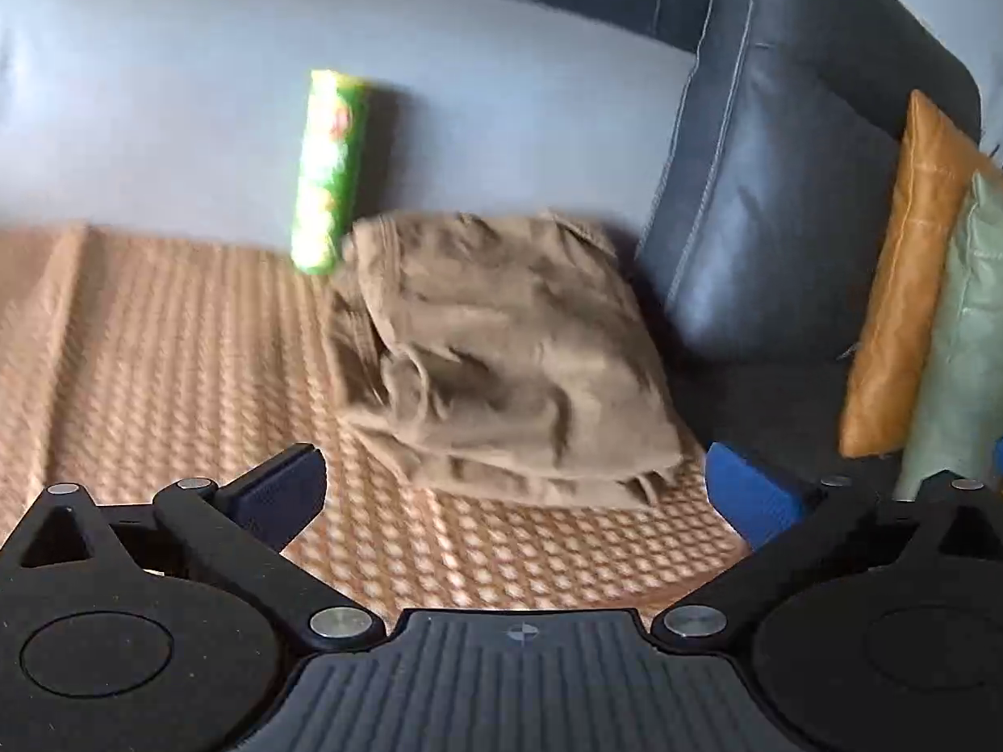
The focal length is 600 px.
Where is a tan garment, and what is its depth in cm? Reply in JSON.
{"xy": [495, 365], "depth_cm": 48.4}
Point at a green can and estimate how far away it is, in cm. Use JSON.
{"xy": [339, 99], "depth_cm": 56.9}
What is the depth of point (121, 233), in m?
0.572
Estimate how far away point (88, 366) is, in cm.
41.6
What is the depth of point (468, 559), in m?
0.385
